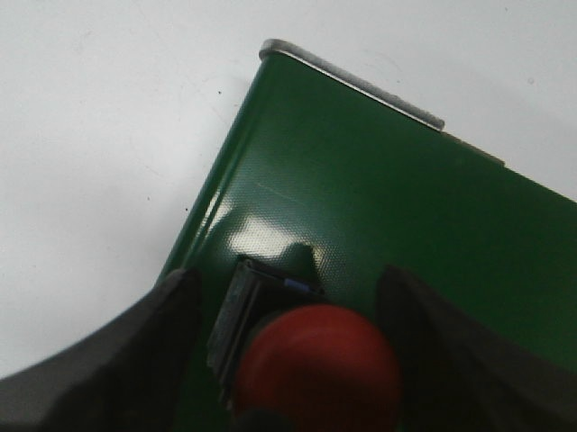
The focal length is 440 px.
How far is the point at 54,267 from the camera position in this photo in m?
0.220

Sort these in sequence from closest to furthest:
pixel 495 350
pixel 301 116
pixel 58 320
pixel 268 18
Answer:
pixel 495 350 → pixel 301 116 → pixel 58 320 → pixel 268 18

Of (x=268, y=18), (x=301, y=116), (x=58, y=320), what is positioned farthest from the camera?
(x=268, y=18)

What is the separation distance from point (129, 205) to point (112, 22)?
3.79 inches

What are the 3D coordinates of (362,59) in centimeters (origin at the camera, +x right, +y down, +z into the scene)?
(4.2, -7.8, 25.5)

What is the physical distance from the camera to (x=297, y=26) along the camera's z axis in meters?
0.249

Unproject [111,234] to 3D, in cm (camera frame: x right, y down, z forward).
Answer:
(-9.0, 2.0, 22.5)

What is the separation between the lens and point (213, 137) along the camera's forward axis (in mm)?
237

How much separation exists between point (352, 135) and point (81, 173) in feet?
0.456

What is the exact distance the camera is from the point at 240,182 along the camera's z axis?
17.1cm

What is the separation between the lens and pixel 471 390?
0.076 meters

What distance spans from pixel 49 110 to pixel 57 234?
0.063 m

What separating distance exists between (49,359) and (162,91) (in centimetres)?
18.1

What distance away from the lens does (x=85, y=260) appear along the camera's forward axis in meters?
0.222

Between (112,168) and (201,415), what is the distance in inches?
5.06

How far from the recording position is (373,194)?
0.180 metres

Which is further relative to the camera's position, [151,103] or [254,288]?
[151,103]

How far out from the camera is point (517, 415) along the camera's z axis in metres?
0.065

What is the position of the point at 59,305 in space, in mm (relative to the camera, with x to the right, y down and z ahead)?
(-113, 54, 219)

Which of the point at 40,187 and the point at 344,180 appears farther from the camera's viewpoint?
the point at 40,187

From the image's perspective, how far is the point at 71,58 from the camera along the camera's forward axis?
0.749 feet

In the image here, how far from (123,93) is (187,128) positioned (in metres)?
0.036

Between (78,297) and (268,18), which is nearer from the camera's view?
(78,297)
